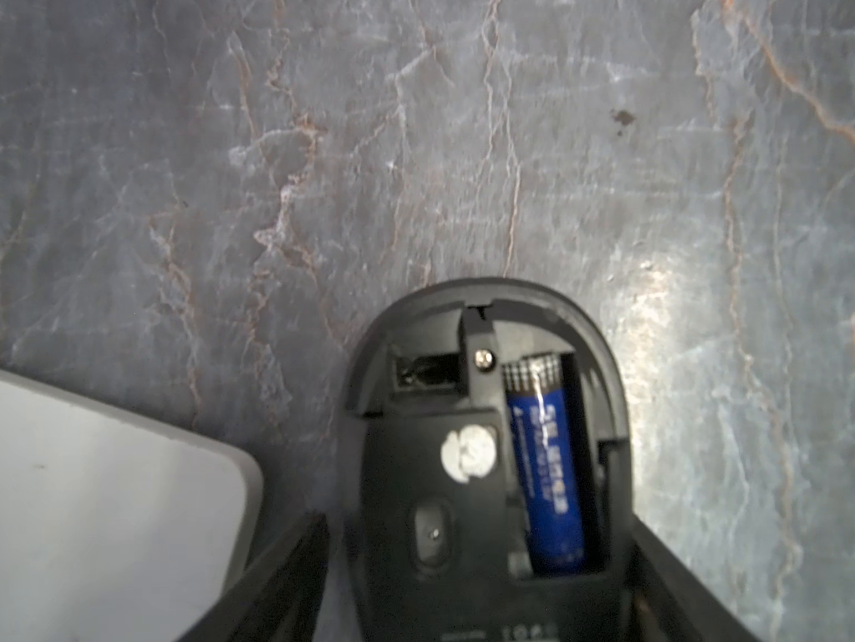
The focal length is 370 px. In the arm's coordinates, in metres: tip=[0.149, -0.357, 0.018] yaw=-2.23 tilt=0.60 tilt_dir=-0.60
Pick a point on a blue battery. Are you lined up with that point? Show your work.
Blue battery: at (551, 510)
Where the gripper would land, going straight down: (458, 533)
Gap right in the image ≈ 0.020 m
Gap up in the image ≈ 0.012 m
Image right, in the arm's axes = (cos(yaw), sin(yaw)) = (cos(-2.23), sin(-2.23)) = (-0.612, -0.790)
Image up, in the arm's axes = (-sin(yaw), cos(yaw)) = (0.790, -0.612)
Move = gap right × image right + gap up × image up = 0.020 × (-0.612, -0.790) + 0.012 × (0.790, -0.612) = (-0.003, -0.023) m
New position = tip + move = (0.149, -0.357) + (-0.003, -0.023) = (0.146, -0.380) m
Length of the move = √((-0.003)² + (-0.023)²) = 0.023 m
Lined up (within 0.02 m)? 0.023 ≥ 0.02, so no
